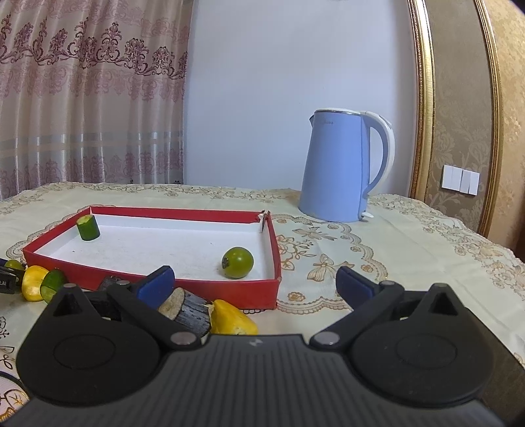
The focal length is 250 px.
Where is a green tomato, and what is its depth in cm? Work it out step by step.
Pixel: (238, 261)
Edges: (222, 267), (253, 257)
Apparent span = sqrt((253 - 222)^2 + (267 - 257)^2) = 33 px
Physical span: about 3.5 cm
Depth = focal length * physical span / apparent span = 250 * 3.5 / 33 = 26.5 cm
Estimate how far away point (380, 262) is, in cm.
31.4
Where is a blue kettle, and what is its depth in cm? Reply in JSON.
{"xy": [336, 180], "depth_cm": 47.0}
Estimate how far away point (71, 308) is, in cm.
6.7
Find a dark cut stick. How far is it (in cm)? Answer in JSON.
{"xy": [186, 309], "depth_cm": 16.6}
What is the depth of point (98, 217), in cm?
37.0
